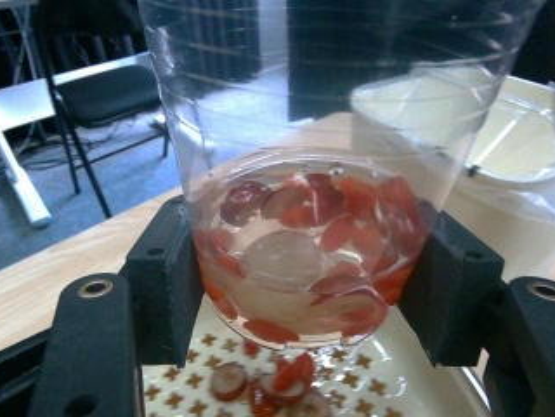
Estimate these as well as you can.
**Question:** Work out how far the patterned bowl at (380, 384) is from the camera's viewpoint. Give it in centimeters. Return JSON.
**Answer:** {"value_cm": 15.8}

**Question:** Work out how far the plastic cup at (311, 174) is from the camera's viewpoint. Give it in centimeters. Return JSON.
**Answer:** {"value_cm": 6.7}

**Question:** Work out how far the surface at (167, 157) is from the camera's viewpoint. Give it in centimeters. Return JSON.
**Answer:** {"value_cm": 169.2}

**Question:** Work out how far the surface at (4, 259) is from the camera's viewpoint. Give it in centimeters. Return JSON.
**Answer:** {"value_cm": 120.0}

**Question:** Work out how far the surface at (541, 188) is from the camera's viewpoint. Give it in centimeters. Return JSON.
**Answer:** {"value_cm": 21.2}

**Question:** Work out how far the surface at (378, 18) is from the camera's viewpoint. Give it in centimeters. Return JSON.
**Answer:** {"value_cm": 5.1}

